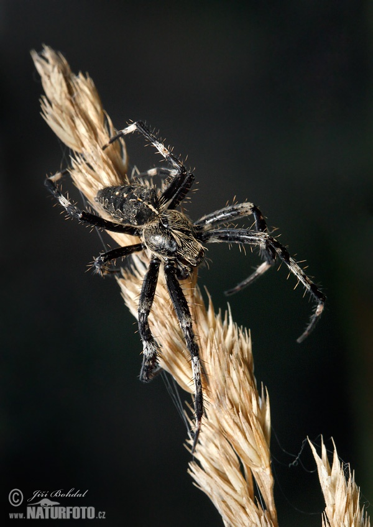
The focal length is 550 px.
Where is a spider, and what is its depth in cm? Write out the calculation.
Position in the image: (177, 248)
Opposite edges: (105, 146), (299, 340)
Size in the image = sqrt((299 - 105)**2 + (340 - 146)**2) = 274 px
Physical size ~ 2.1 cm
Depth = focal length * physical size / size in the image = 550 * 2.1 / 274 = 4.2 cm
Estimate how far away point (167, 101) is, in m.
0.06
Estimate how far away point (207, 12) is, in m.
0.06
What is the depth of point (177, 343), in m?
0.04
